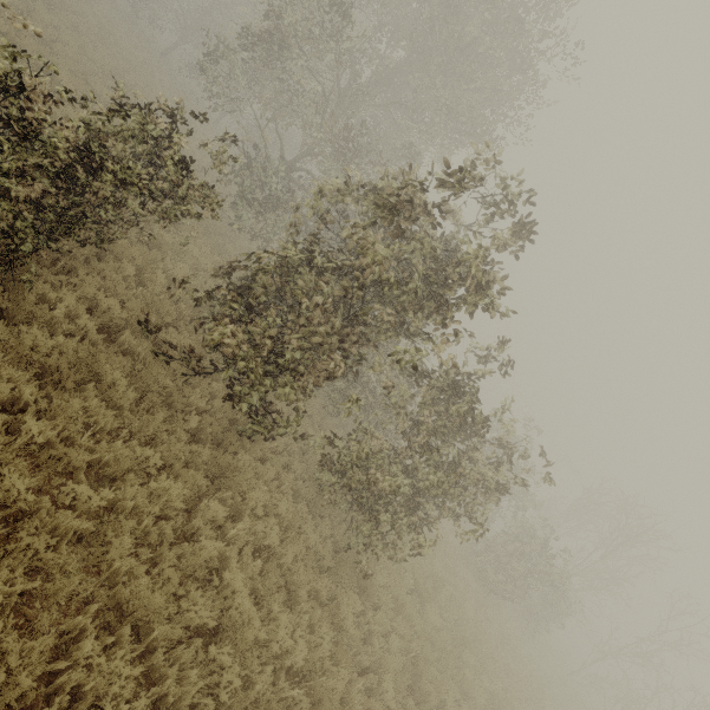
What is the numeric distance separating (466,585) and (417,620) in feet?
25.6

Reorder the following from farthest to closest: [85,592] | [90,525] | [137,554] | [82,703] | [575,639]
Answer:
[575,639]
[137,554]
[90,525]
[85,592]
[82,703]

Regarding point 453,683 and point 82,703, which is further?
point 453,683

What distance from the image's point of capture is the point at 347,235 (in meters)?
5.92

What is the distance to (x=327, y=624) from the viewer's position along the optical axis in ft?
24.1

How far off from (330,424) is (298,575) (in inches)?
265

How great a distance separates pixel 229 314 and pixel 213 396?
3172 millimetres

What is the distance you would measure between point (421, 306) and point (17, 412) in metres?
6.30

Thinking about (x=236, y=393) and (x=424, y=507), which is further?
(x=424, y=507)

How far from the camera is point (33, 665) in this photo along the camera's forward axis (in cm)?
346

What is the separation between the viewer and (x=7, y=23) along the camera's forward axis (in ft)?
34.5

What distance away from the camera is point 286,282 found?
7362 millimetres

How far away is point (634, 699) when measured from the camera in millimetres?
18291

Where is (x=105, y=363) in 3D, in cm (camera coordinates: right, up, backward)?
(-414, -14, -627)

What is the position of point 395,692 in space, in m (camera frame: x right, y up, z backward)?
(0.85, -7.23, -7.98)

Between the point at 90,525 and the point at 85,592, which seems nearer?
the point at 85,592

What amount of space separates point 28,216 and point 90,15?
21909mm

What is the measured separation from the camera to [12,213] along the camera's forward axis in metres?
5.05

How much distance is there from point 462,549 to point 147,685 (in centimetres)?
1859

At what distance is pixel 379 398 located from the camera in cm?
1398

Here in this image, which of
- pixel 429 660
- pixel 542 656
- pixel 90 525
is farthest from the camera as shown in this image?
pixel 542 656

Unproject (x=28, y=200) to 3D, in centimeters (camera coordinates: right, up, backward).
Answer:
(-431, 204, -503)

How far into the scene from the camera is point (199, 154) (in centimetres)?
2193
